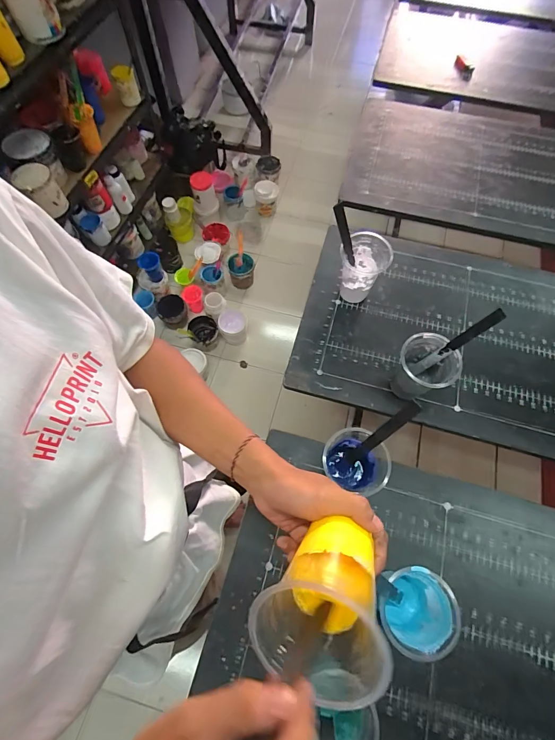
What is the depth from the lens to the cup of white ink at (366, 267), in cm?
66.0
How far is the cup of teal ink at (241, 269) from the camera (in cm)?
164.8
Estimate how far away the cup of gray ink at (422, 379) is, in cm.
57.6
